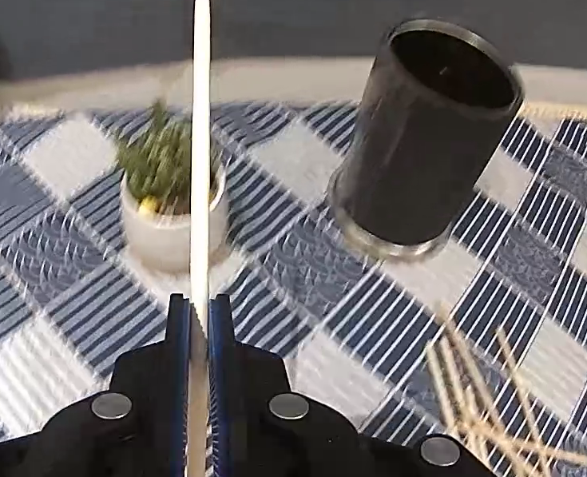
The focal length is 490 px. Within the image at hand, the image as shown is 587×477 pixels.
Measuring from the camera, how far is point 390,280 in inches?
15.63

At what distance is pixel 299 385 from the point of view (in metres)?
0.340

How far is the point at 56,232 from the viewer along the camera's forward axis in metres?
0.369

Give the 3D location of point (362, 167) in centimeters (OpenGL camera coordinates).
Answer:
(5.2, 5.2, -36.4)

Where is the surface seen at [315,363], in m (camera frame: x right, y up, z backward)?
(0.018, -0.090, -0.351)

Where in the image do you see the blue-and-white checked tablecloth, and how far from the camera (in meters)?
(53, 308), 0.336 meters

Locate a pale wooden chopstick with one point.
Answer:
[200, 149]

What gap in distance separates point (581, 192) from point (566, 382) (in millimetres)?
226

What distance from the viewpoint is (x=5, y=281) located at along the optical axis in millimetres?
339

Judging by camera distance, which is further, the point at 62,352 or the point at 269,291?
the point at 269,291

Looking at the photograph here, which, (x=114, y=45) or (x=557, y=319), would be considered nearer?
(x=557, y=319)

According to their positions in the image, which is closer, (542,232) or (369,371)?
(369,371)

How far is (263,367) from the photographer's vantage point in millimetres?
94

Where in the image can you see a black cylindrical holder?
(422, 141)

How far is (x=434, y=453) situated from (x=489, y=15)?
0.563 m

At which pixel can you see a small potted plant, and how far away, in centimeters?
(168, 188), 31.3 centimeters

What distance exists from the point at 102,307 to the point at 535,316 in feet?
1.190

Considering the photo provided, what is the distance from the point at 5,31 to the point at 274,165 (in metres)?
0.305

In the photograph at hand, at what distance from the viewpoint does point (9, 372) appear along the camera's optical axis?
0.303 m

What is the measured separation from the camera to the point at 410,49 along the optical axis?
332 mm

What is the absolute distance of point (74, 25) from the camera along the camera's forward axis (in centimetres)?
42.0
